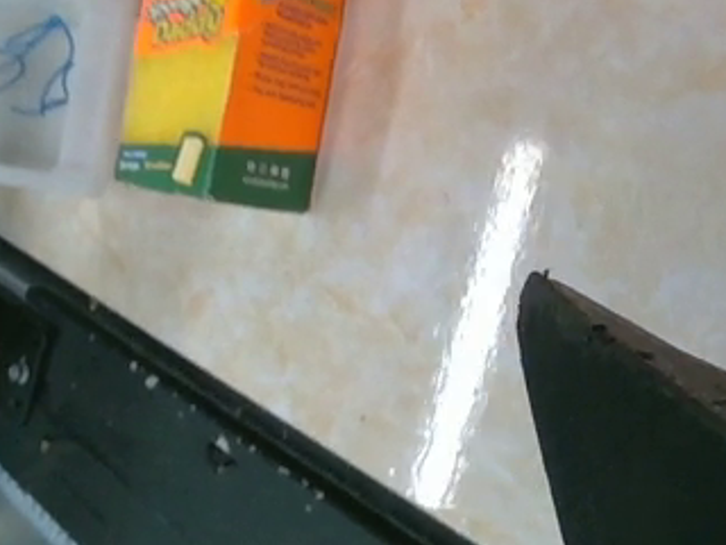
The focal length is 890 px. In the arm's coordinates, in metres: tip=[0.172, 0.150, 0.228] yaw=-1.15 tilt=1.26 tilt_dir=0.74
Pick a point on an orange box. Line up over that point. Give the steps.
Orange box: at (241, 19)
Going straight down, the gripper lands at: (691, 354)
Offset right in the picture ≈ -0.149 m
Offset up in the picture ≈ 0.144 m
Picture right, in the arm's axes = (cos(yaw), sin(yaw)) = (cos(-1.15), sin(-1.15)) = (0.408, -0.913)
Picture up, in the arm's axes = (-sin(yaw), cos(yaw)) = (0.913, 0.408)
Move = offset right × picture right + offset up × picture up = -0.149 × (0.408, -0.913) + 0.144 × (0.913, 0.408) = (0.071, 0.195) m
Goal = tip + move = (0.172, 0.150) + (0.071, 0.195) = (0.243, 0.345) m
Length of the move = √(0.071² + 0.195²) = 0.208 m
Already lined up (within 0.02 m)? 0.208 ≥ 0.02, so no
